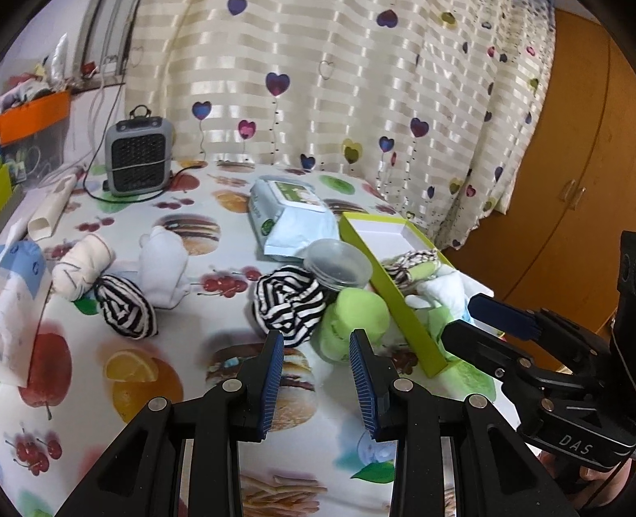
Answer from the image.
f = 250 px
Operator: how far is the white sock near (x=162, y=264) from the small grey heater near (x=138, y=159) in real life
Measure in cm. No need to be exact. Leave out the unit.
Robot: 24
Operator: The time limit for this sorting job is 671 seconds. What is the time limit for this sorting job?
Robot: 671 seconds
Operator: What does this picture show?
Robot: Black gripper jaws reach toward a table with a fruit-and-burger print cloth, holding rolled socks, a pack of wipes, a yellow-green box and a small grey appliance, with a curtain and a wooden cabinet behind.
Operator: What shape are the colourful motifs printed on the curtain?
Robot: Hearts
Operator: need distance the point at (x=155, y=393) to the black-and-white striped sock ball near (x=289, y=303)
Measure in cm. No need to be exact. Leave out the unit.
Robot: 14
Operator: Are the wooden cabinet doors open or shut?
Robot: Shut
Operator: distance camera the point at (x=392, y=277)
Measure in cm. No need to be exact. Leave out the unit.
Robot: 32
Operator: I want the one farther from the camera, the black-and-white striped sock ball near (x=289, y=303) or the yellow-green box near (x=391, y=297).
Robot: yellow-green box
